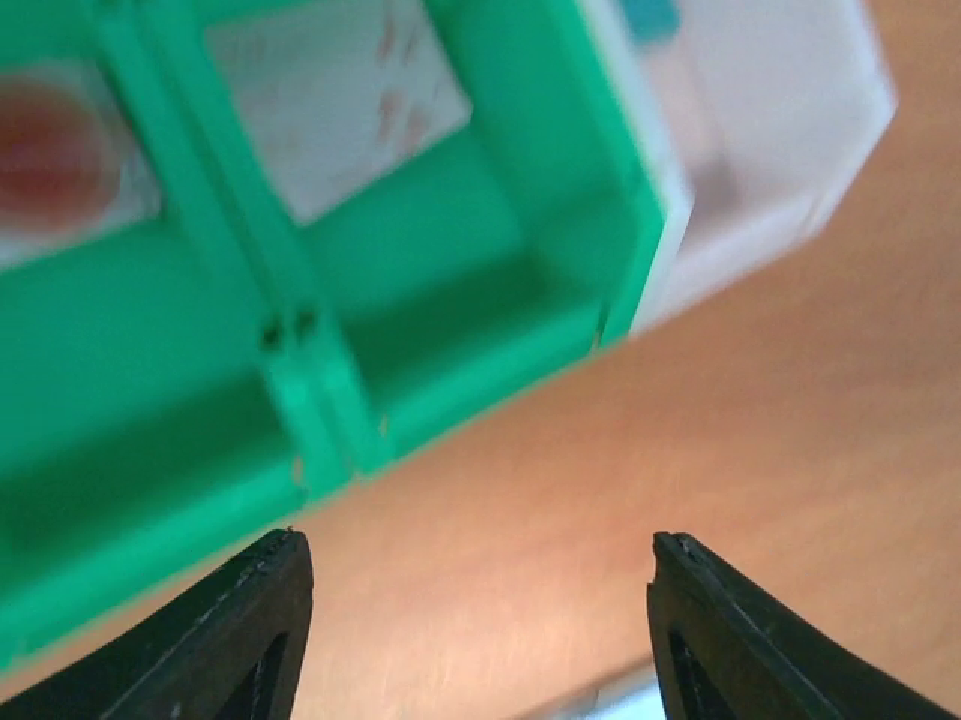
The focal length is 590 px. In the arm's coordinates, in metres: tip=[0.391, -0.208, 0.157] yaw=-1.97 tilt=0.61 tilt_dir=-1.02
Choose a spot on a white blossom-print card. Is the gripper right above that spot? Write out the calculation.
White blossom-print card: pixel (346, 89)
Spot straight below the gripper: (365, 469)
Offset right in the picture ≈ -0.003 m
Offset up in the picture ≈ 0.139 m
Picture right, in the arm's axes = (cos(yaw), sin(yaw)) = (cos(-1.97), sin(-1.97)) = (-0.389, -0.921)
Picture up, in the arm's axes = (-sin(yaw), cos(yaw)) = (0.921, -0.389)
Move = offset right × picture right + offset up × picture up = -0.003 × (-0.389, -0.921) + 0.139 × (0.921, -0.389) = (0.129, -0.051) m
Goal = tip + move = (0.391, -0.208) + (0.129, -0.051) = (0.520, -0.259) m
Distance to move = √(0.129² + (-0.051)²) = 0.139 m
Lined up (within 0.02 m)? 0.139 ≥ 0.02, so no
